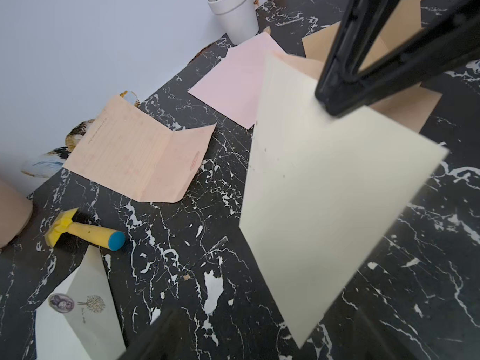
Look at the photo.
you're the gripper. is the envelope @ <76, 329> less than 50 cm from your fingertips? Yes.
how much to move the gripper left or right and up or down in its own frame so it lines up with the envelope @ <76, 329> 19.0 cm to the left, then 13.6 cm down.
